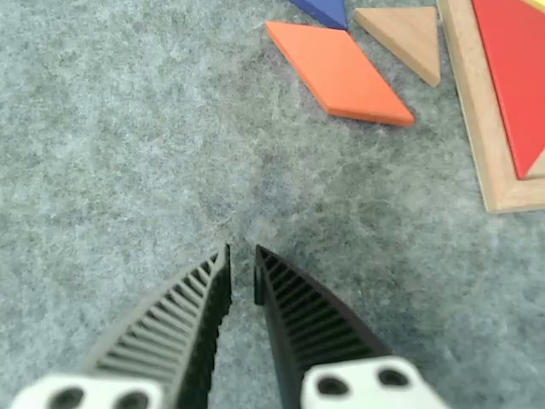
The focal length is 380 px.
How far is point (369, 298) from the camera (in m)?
0.14
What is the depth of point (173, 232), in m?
0.15
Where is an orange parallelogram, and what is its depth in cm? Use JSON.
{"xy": [341, 72], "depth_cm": 15.4}
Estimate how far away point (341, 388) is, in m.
0.07
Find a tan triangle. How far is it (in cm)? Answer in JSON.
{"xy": [405, 38], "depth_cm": 15.9}
